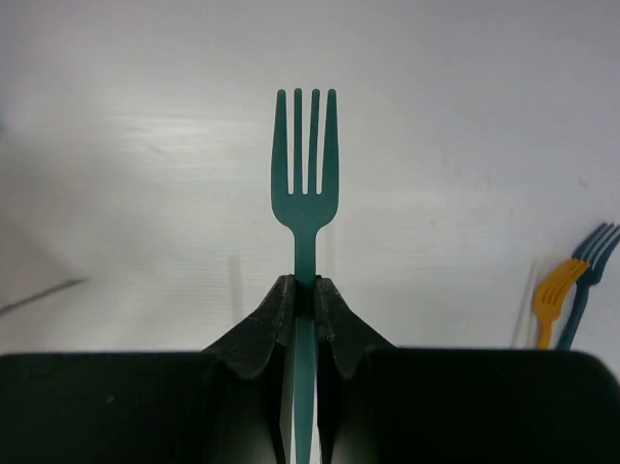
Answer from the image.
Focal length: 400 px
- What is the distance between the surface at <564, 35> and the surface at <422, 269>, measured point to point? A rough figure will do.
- 0.20 m or so.
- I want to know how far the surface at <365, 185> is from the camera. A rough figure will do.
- Around 0.30 m.
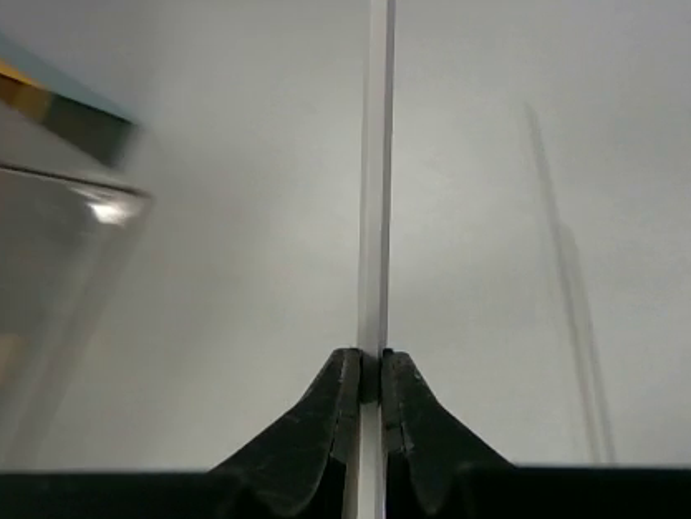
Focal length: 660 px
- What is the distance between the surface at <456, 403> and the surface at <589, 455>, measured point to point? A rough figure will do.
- 0.07 m or so.
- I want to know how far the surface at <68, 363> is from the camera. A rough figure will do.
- Around 0.40 m.
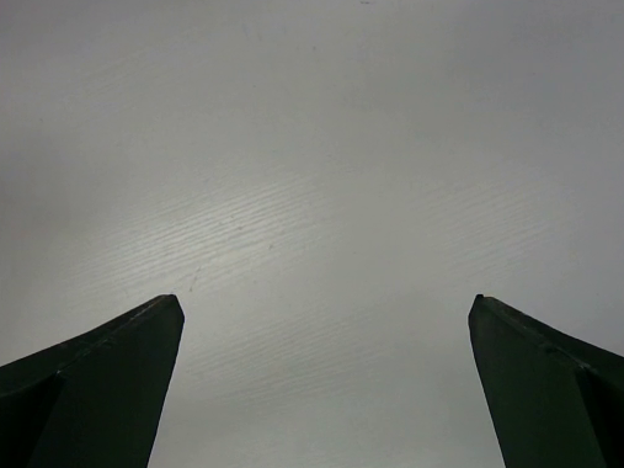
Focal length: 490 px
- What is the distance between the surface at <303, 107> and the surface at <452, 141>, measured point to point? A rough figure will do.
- 0.12 m or so.
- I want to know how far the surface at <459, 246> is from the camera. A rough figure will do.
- Around 0.35 m.
